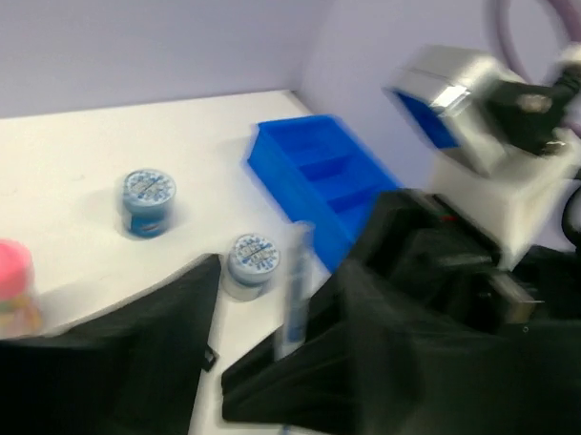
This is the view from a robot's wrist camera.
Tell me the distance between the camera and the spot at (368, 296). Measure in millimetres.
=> 100
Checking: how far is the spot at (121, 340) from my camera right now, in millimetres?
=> 67
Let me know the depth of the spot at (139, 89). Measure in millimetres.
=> 669
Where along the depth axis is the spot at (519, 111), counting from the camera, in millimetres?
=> 111
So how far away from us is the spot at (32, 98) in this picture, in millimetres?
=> 565
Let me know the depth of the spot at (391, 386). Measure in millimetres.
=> 73
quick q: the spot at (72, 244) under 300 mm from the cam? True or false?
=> false
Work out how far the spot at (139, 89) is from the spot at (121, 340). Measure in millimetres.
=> 694
